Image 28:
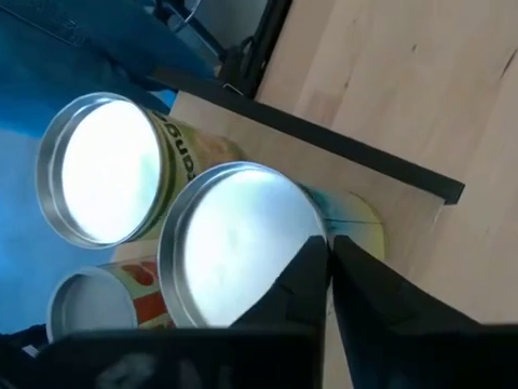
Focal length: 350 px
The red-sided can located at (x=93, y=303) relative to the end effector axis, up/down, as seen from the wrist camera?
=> Down 7.9 centimetres
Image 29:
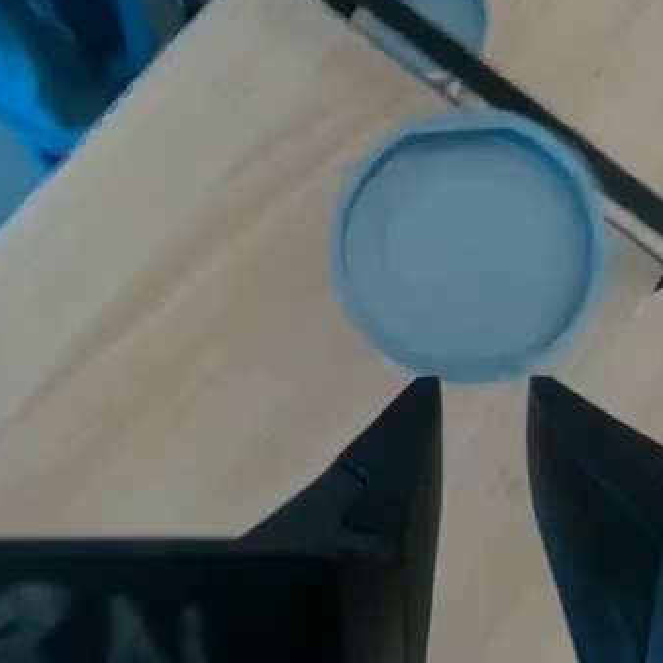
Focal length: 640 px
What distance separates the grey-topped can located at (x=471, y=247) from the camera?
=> ~14.5 centimetres
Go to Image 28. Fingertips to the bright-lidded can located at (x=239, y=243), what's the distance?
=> ~3.8 centimetres
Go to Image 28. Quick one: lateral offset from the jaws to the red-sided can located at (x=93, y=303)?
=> Left 13.2 centimetres
